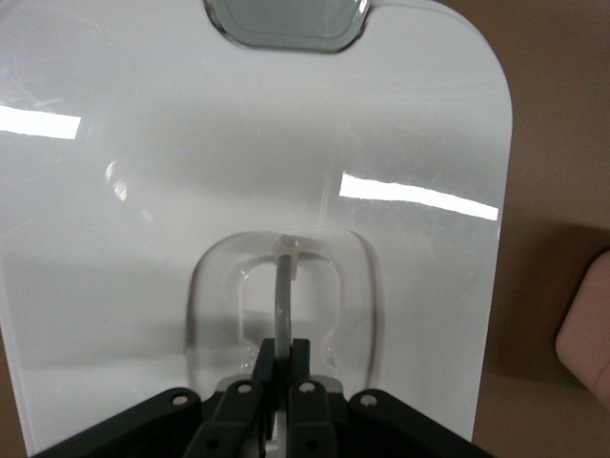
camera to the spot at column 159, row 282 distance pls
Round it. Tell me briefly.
Somewhere near 15 cm.
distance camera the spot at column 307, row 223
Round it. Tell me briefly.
About 16 cm.
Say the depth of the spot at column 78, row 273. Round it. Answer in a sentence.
It's about 14 cm away.
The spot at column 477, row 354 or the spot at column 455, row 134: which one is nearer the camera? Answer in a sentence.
The spot at column 455, row 134 sits closer.
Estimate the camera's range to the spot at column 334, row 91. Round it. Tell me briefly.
Looks like 15 cm.
